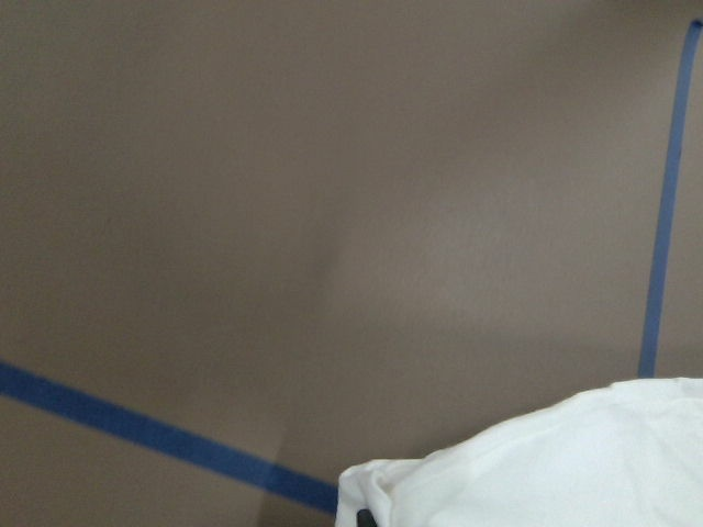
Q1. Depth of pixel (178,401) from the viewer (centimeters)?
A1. I'd estimate 19.1 centimeters.

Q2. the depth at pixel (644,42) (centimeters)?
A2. It's 32.0 centimeters away.

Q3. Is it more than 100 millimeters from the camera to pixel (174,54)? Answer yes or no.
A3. yes

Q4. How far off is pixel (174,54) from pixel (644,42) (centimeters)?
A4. The distance is about 28.3 centimeters.

